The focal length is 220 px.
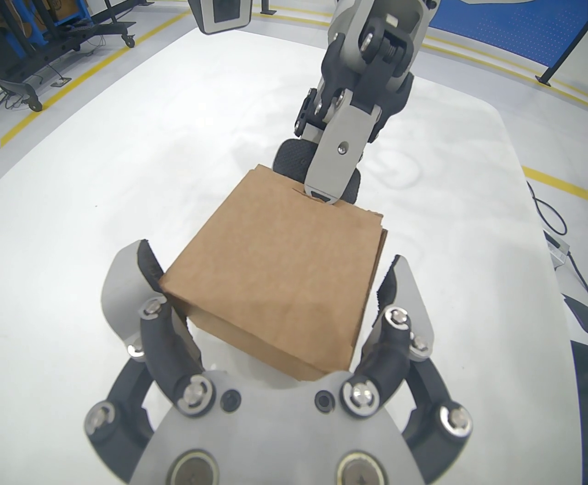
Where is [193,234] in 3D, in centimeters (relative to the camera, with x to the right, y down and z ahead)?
(-7.7, -1.0, 19.4)

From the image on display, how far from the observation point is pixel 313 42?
187.2cm

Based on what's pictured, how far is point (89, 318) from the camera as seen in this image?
0.154 m

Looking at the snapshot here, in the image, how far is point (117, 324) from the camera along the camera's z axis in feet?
0.249

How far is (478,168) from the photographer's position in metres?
0.276

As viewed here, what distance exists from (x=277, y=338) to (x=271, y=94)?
338 millimetres

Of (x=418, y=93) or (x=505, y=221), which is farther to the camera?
(x=418, y=93)

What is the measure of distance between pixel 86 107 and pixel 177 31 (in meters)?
2.543

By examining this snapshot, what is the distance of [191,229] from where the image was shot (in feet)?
0.643

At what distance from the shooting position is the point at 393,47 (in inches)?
3.49

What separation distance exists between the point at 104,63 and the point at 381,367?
2519mm

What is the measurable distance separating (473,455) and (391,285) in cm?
15.3

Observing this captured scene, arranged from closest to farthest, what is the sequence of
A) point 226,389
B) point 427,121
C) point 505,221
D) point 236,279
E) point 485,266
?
point 226,389
point 236,279
point 485,266
point 505,221
point 427,121

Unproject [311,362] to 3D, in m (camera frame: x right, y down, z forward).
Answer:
(0.011, 0.043, 0.081)

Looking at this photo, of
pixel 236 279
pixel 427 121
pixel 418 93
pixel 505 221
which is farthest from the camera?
pixel 418 93

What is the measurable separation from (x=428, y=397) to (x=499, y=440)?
0.159 meters

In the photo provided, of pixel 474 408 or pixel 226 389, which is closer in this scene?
pixel 226 389

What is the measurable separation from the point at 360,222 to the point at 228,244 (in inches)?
2.77

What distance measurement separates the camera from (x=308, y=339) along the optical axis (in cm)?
8.5

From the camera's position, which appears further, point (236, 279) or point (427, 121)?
point (427, 121)

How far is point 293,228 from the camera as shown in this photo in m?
0.111

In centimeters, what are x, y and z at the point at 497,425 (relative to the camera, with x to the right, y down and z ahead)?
(15.9, 13.1, 14.1)

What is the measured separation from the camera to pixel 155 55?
1.114 ft
